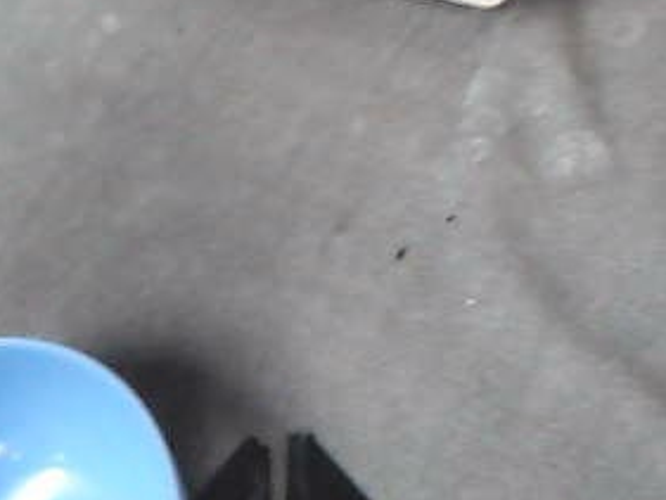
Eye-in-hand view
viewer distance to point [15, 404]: 13.8 in
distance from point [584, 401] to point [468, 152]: 3.8 in
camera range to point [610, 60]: 15.0 in
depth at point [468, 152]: 14.9 in
